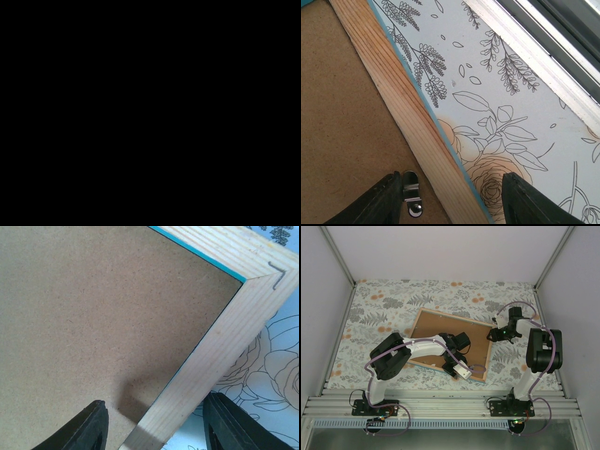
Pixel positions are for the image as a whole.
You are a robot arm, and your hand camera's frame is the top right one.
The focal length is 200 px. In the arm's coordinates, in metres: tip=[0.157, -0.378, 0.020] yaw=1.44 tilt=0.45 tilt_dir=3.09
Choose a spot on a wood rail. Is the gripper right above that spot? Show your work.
Wood rail: at (403, 107)
Where the gripper would land: (453, 176)
Error right in the picture: about -0.026 m
Error up in the picture: about 0.037 m
Picture right, in the arm's axes = (cos(yaw), sin(yaw)) = (cos(1.44), sin(1.44)) = (0.130, 0.991)
Picture up, in the arm's axes = (-sin(yaw), cos(yaw)) = (-0.991, 0.130)
Move = error right * picture right + error up * picture up = -0.026 * (0.130, 0.991) + 0.037 * (-0.991, 0.130) = (-0.040, -0.021) m
Goal = tip + move = (0.157, -0.378) + (-0.040, -0.021) = (0.117, -0.399) m
Distance to move = sqrt((-0.040)^2 + (-0.021)^2) = 0.045 m
Lined up (within 0.02 m)? 0.045 >= 0.02, so no
